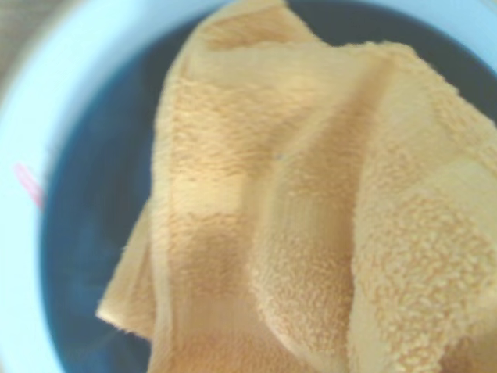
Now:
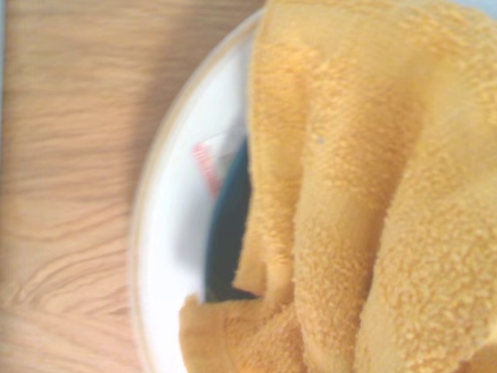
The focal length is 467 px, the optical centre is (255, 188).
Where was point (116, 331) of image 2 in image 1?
out of view
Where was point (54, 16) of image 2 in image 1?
out of view
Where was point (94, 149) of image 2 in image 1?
out of view
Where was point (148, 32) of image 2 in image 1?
out of view
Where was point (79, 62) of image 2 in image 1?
out of view
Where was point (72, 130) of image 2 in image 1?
out of view
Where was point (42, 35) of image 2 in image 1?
out of view
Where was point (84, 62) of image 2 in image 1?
out of view
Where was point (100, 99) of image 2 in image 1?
out of view
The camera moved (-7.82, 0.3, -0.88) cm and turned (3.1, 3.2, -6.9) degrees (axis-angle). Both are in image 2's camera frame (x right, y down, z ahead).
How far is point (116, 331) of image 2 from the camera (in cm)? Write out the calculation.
Same point in image 1: out of view, so can't triangulate
Depth ~ 20.1 cm
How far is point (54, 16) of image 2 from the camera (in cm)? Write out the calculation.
Same point in image 1: out of view, so can't triangulate
Depth ~ 18.8 cm
